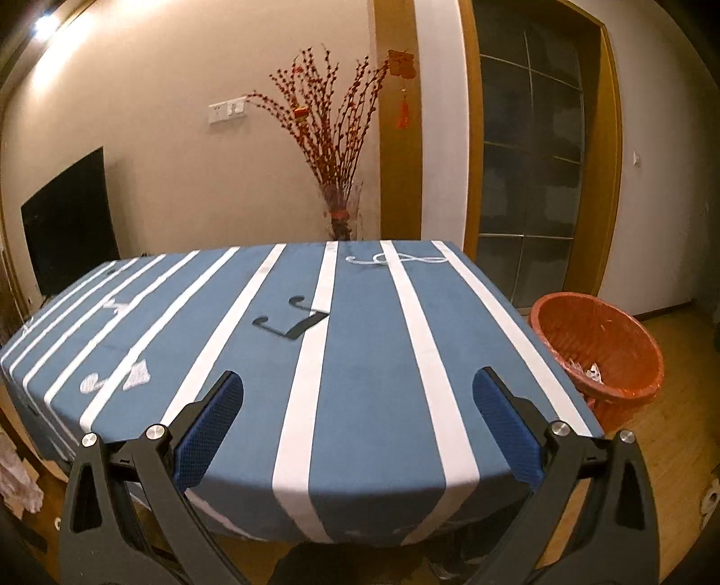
1. I need to know which of the surface at column 410, row 235 and the surface at column 229, row 361 is farther from the camera.
the surface at column 410, row 235
2. I need to know which of the surface at column 227, row 128 and the surface at column 446, row 365 is farther from the camera.
the surface at column 227, row 128
3. I need to know which of the surface at column 414, row 248 and the surface at column 304, row 521 is farther from the camera.
the surface at column 414, row 248
